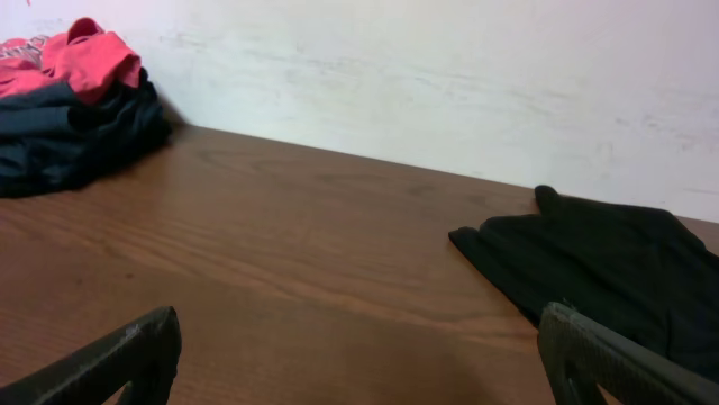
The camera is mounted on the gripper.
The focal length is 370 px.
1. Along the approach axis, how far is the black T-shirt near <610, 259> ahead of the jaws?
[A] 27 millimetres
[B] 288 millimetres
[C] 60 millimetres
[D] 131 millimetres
[B]
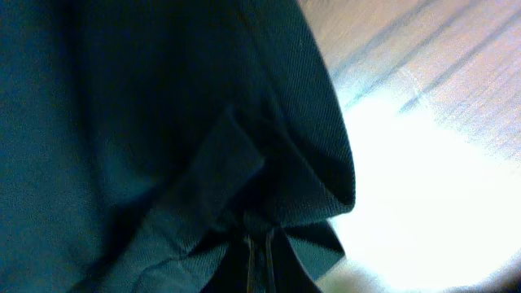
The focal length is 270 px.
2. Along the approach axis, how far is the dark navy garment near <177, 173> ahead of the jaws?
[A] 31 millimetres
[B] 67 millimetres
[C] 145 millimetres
[A]
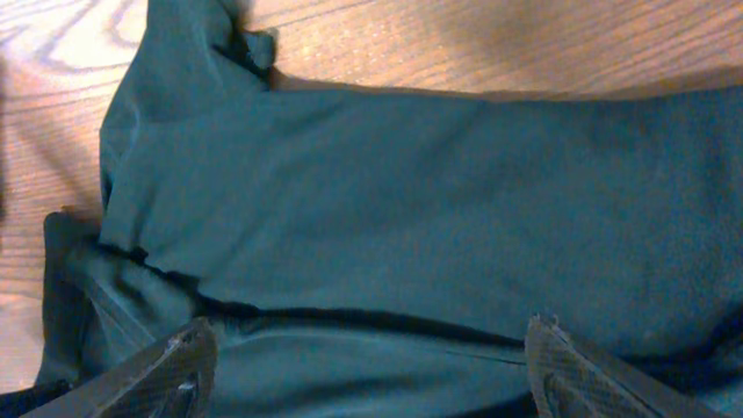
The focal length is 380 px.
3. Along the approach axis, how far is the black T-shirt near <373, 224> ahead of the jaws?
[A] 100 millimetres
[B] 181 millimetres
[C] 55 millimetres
[B]
